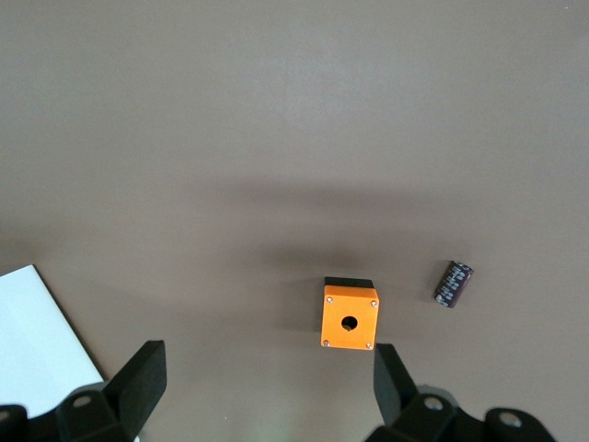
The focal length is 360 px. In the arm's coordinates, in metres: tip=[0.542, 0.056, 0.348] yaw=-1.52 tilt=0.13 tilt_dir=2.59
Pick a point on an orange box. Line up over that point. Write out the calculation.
Orange box: at (351, 299)
Where the gripper would land: (304, 209)
Offset right in the image ≈ 0.062 m
Offset up in the image ≈ -0.109 m
Image right, in the arm's axes = (cos(yaw), sin(yaw)) = (cos(-1.52), sin(-1.52)) = (0.051, -0.999)
Image up, in the arm's axes = (-sin(yaw), cos(yaw)) = (0.999, 0.051)
Move = offset right * image right + offset up * image up = 0.062 * (0.051, -0.999) + (-0.109) * (0.999, 0.051) = (-0.106, -0.067) m
Target = tip + move = (0.542, 0.056) + (-0.106, -0.067) = (0.436, -0.011) m
Length of the move = sqrt((-0.106)^2 + (-0.067)^2) = 0.125 m
Lined up already (within 0.02 m)? 0.125 >= 0.02, so no
